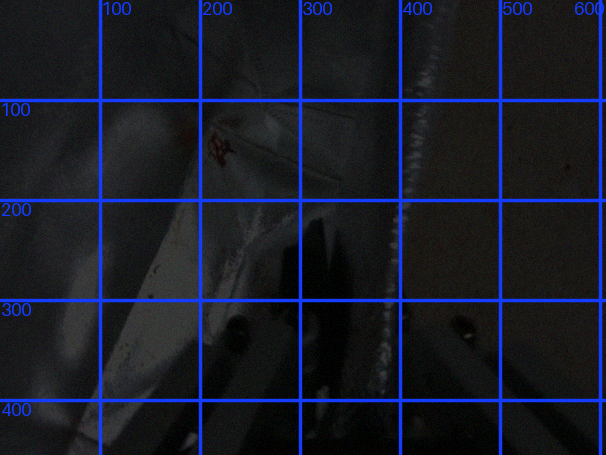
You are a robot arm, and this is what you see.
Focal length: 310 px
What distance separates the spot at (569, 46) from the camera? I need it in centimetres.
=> Approx. 34.1 cm.
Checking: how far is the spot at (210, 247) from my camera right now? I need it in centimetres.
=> Approx. 31.6 cm.
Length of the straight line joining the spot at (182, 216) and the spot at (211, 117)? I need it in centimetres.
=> Approx. 9.3 cm.
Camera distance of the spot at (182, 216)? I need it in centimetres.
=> Approx. 32.5 cm.
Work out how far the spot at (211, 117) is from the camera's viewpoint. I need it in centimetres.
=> Approx. 35.2 cm.
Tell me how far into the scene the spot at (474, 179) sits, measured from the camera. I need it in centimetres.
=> Approx. 31.2 cm.
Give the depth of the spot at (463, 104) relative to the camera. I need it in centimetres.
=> Approx. 33.4 cm.
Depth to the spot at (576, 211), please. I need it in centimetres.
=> Approx. 29.6 cm.
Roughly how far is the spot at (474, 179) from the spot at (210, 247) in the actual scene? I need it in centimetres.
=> Approx. 27.7 cm.
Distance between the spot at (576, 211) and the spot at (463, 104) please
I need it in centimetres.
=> Approx. 13.3 cm.
